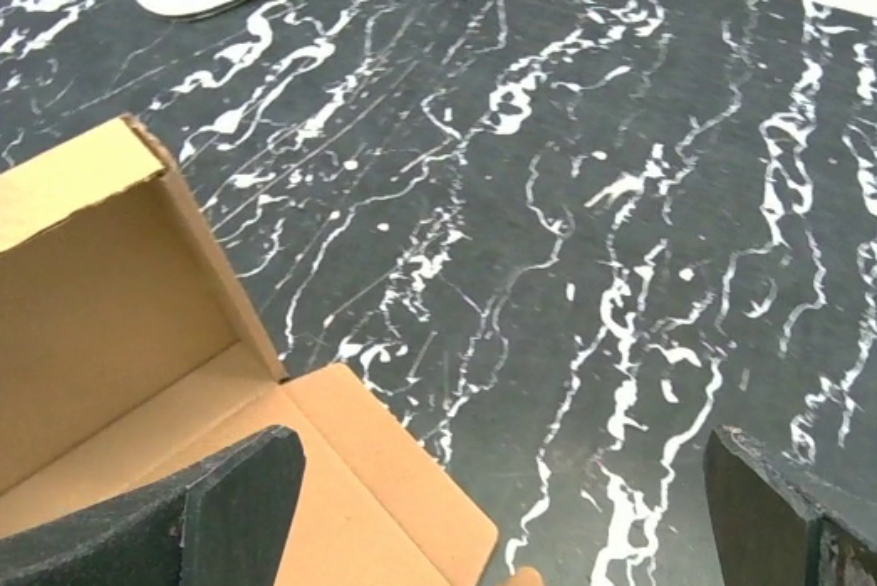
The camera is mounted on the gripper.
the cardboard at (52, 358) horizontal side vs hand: Left.
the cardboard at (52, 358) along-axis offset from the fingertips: 82 mm.
